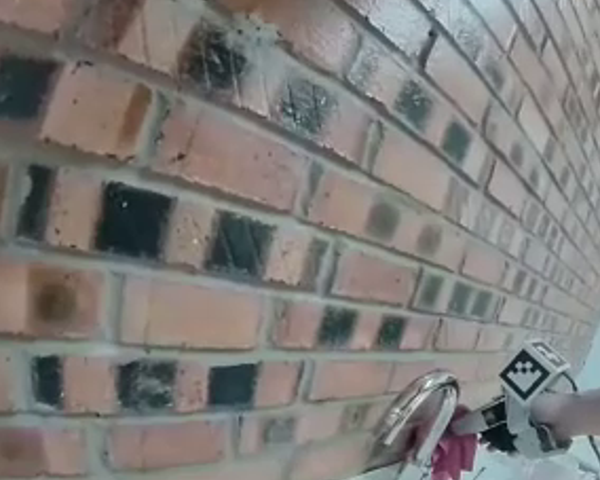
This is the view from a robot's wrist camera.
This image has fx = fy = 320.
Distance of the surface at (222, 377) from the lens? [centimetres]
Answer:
28.1 cm
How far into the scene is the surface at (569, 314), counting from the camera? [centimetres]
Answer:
70.3 cm
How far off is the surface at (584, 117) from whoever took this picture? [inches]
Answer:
19.4 in
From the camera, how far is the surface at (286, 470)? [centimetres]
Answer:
32.9 cm
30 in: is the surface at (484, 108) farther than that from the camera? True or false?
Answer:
false
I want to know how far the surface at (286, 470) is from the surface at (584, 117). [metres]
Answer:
0.829 m
